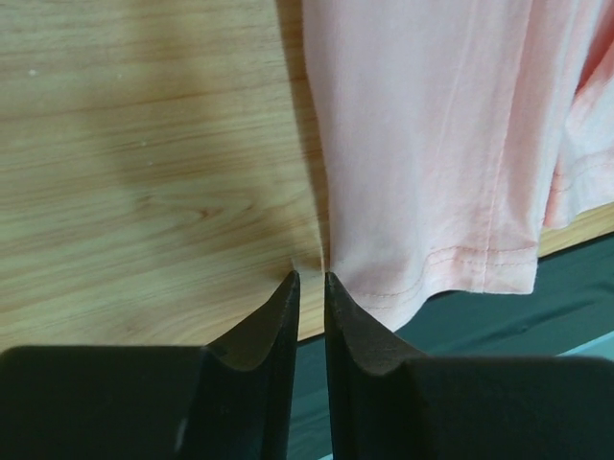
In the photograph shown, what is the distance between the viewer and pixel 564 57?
0.414 ft

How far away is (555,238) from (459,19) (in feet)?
0.471

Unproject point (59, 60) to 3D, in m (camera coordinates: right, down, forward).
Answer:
(-0.058, -0.039, 0.085)

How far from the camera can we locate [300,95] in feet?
0.358

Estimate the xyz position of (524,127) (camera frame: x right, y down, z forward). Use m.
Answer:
(0.079, -0.039, 0.139)

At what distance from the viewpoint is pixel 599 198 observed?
0.178 m

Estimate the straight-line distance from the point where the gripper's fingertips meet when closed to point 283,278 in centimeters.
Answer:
1.1

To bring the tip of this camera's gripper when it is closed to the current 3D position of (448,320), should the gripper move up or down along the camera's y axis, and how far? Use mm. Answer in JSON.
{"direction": "down", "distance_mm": 28}

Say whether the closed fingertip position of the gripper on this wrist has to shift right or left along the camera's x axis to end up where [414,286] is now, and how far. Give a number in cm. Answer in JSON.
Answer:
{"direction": "right", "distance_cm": 4.4}

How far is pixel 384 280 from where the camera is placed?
0.509 feet

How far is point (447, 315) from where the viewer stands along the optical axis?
204mm

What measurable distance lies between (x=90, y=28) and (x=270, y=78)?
0.043 meters

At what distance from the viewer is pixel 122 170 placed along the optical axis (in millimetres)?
103

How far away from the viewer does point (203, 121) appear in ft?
0.340

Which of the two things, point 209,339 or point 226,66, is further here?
point 209,339

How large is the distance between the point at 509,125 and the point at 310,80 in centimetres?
8.3

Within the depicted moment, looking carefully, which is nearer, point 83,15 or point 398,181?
point 83,15

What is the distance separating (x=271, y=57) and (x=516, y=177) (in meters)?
0.105

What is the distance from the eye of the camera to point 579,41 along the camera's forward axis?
125mm

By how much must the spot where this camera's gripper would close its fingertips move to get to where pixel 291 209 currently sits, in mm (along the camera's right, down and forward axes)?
(-7, -29, -18)

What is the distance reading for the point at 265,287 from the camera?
5.81 inches

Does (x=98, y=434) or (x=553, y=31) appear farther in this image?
(x=553, y=31)

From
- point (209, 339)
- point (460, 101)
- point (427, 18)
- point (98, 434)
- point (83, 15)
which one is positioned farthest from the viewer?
point (209, 339)

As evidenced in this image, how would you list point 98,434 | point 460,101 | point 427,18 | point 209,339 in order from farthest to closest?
point 209,339, point 460,101, point 427,18, point 98,434

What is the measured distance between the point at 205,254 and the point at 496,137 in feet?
0.381

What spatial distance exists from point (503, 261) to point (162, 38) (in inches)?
5.86

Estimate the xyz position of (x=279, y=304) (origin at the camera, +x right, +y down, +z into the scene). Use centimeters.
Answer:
(-1.0, 2.0, 10.7)
